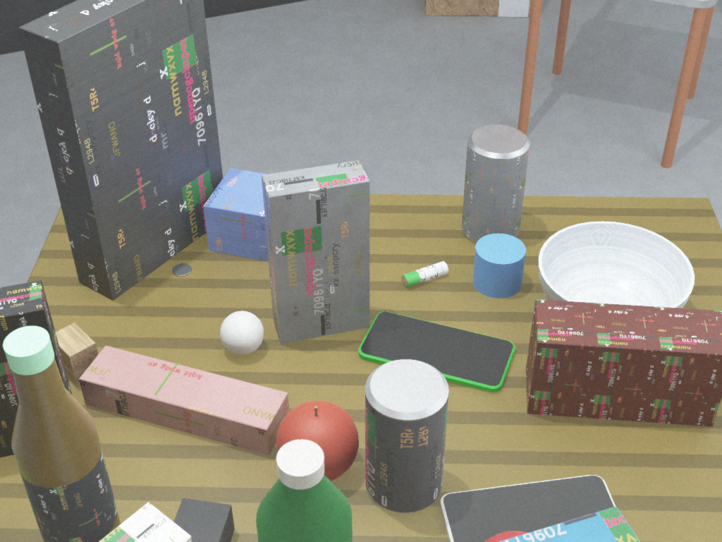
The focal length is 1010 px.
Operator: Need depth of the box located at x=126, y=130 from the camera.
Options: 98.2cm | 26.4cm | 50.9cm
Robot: 98.2cm
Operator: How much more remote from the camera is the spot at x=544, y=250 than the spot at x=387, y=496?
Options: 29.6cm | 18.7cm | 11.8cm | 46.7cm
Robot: 18.7cm
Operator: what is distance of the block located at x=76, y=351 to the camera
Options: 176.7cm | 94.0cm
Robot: 94.0cm
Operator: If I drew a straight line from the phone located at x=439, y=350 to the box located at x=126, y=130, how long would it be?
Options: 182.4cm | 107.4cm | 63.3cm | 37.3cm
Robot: 37.3cm
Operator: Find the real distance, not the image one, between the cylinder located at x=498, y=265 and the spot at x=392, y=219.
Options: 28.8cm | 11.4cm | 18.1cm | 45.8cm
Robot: 18.1cm
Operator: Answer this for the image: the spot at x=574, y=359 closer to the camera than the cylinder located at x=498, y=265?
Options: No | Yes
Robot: Yes
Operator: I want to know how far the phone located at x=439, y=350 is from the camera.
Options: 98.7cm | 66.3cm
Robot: 98.7cm
